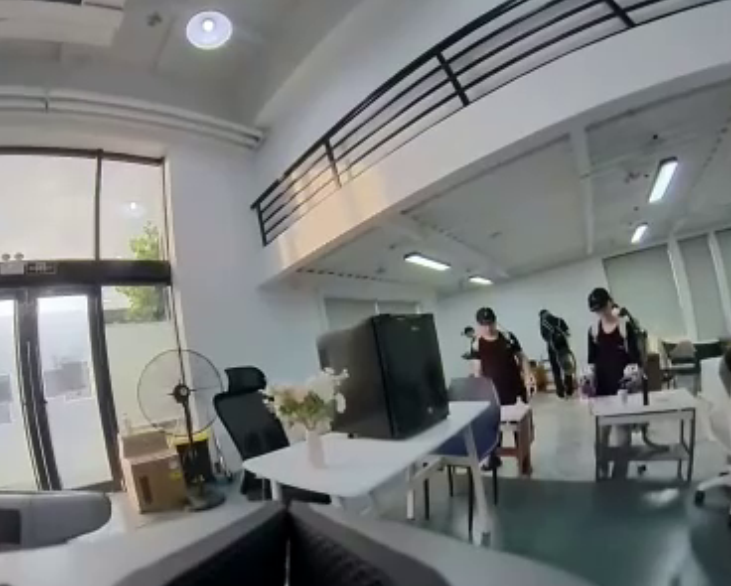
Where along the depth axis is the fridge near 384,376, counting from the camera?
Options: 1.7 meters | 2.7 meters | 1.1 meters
1.1 meters
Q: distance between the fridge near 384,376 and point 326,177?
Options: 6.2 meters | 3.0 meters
3.0 meters
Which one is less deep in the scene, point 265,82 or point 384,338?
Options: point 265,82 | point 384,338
point 384,338
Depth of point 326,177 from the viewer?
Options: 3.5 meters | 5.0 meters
3.5 meters
